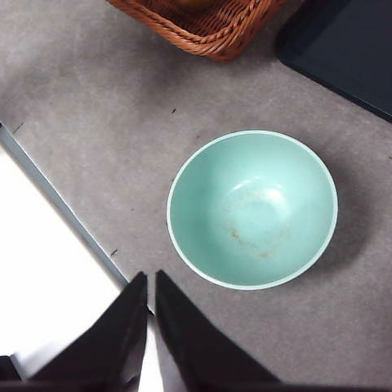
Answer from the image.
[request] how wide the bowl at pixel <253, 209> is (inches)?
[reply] Roughly 5 in.
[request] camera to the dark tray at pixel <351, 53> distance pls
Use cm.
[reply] Depth: 32 cm.
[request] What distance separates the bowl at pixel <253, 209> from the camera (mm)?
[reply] About 317 mm.
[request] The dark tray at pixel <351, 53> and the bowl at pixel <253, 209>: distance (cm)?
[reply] Around 16 cm.
